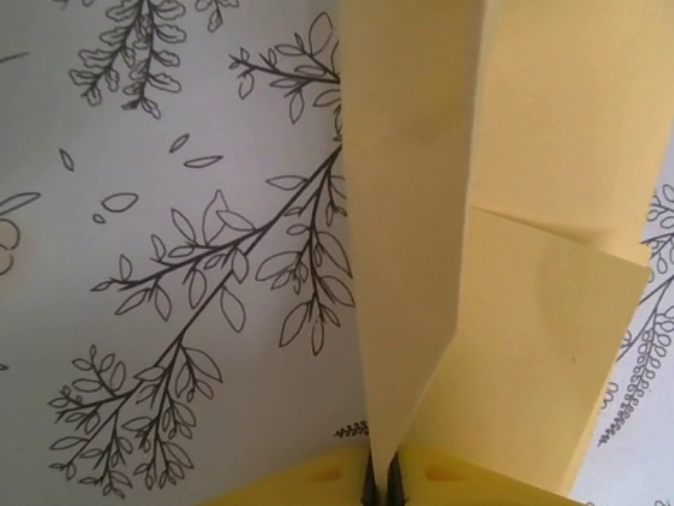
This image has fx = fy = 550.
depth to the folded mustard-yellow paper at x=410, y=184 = 88 mm
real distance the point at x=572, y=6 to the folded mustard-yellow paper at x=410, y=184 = 37 mm
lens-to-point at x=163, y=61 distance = 87 mm
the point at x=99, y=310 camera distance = 88 mm
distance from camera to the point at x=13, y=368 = 87 mm
